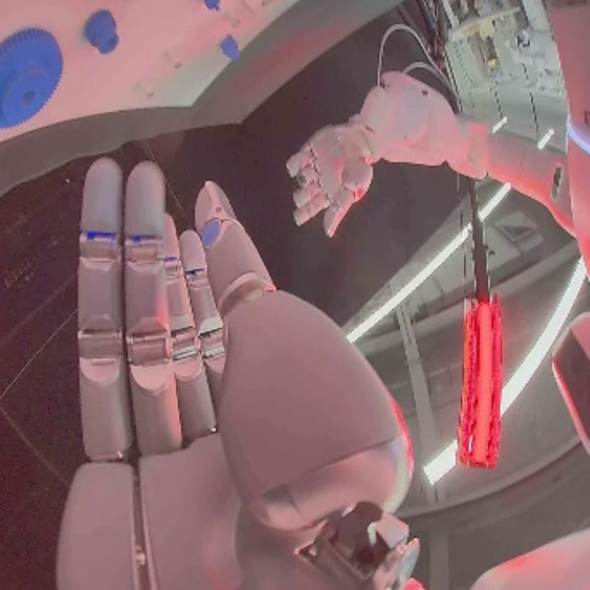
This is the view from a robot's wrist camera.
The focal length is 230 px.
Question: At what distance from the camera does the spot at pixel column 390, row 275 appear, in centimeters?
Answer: 136.8cm

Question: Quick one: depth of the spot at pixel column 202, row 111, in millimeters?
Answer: 390mm

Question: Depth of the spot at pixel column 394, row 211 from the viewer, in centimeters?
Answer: 124.0cm

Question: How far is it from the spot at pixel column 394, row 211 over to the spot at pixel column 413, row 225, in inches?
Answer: 7.0in

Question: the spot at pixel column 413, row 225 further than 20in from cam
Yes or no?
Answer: Yes

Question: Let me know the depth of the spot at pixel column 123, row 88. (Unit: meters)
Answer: 0.157m

